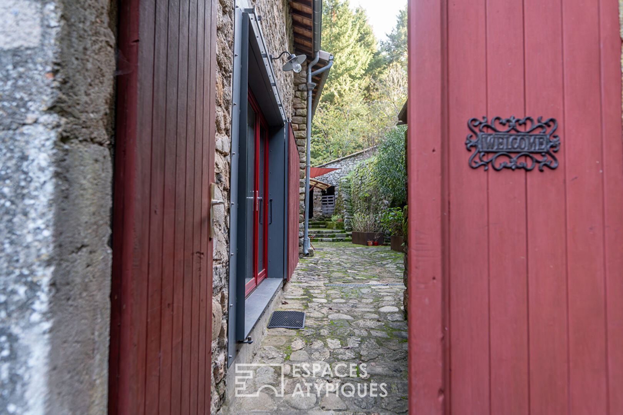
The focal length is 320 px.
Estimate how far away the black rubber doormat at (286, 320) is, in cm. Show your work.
Opposite edges: (269, 319), (304, 320)
Physical size ≈ 36.6 cm
Size in the image = sqrt((304 - 269)^2 + (320 - 319)^2) = 35 px
Depth = focal length * physical size / size in the image = 320 * 36.6 / 35 = 334.6 cm
